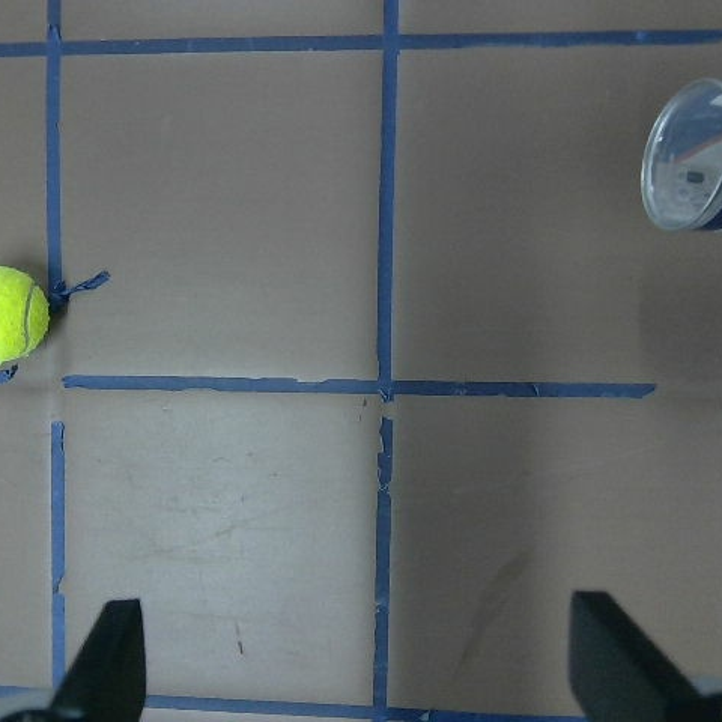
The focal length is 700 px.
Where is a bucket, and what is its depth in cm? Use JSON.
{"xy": [709, 164], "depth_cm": 37.5}
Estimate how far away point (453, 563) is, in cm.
49.9
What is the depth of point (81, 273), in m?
0.507
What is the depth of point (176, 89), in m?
0.494
